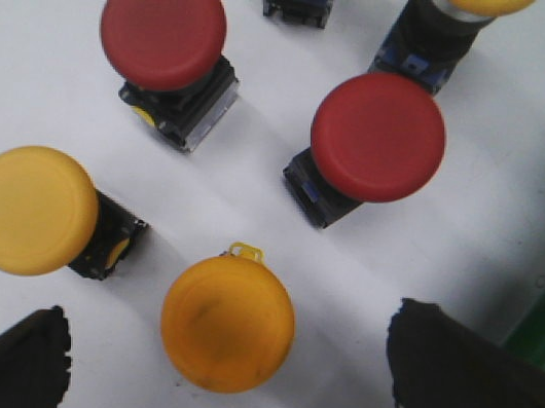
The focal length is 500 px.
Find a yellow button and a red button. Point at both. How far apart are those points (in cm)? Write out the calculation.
Yellow button: at (32, 199), depth ≈ 14.5 cm
Red button: at (378, 125), depth ≈ 14.4 cm
Offset in the image plane ≈ 10.1 cm
Depth offset = 14.5 - 14.4 = 0.1 cm
Distance = √(offset in the image plane² + depth offset²) = √(10.1² + 0.1²) = 10.1 cm
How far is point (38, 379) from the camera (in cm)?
9.4
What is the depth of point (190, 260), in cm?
21.7
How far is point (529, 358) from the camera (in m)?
0.144
